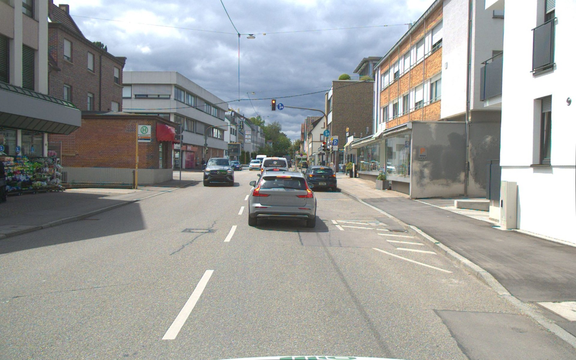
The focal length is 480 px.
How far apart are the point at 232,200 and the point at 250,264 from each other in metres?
14.0

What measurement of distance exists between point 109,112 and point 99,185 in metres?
9.56

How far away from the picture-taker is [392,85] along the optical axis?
38.4 m

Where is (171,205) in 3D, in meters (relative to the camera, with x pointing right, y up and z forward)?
(-4.80, -1.07, 19.17)

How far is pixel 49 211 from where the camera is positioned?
1532 cm

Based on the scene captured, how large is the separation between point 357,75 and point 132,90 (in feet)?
98.0

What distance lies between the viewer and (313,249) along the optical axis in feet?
31.4

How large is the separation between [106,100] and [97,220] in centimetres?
2796

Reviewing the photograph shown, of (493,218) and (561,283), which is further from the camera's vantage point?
(493,218)

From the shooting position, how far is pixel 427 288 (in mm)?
6603

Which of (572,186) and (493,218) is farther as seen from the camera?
(493,218)

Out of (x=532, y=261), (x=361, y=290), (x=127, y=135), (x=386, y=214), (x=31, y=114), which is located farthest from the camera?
(x=127, y=135)

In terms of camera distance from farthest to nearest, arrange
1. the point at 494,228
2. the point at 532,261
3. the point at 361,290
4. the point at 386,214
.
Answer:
the point at 386,214, the point at 494,228, the point at 532,261, the point at 361,290

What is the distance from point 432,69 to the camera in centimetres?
2833

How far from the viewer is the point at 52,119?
2024 cm

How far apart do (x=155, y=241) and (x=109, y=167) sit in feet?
74.5

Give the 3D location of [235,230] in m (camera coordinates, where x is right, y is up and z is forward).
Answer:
(-1.44, -1.28, 12.16)

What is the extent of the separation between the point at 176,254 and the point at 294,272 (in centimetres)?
247

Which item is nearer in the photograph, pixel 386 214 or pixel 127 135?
pixel 386 214

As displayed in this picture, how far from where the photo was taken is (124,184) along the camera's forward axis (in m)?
31.0

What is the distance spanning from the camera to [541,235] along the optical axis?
37.3ft

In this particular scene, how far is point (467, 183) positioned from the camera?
22.2 m

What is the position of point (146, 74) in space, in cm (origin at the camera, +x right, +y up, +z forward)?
(-1929, 1290, 6391)
